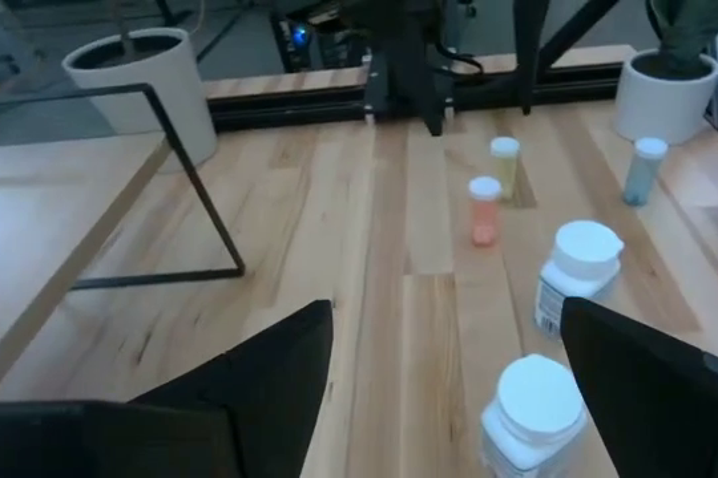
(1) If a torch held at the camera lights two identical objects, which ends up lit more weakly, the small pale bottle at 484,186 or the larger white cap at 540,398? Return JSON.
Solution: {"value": "the small pale bottle"}
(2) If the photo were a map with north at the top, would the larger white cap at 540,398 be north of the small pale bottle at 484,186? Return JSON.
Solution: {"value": "no"}
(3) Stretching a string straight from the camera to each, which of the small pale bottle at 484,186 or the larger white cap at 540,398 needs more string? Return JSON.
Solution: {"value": "the small pale bottle"}
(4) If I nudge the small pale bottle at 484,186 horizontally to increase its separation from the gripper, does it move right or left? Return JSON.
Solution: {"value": "right"}
